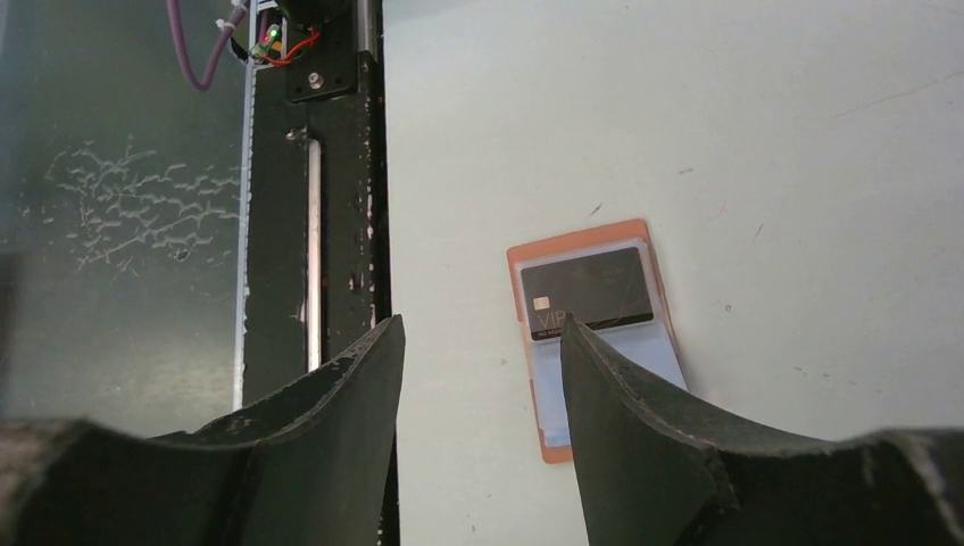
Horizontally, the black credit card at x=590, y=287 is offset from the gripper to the right.
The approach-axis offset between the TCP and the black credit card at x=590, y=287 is 13 centimeters.
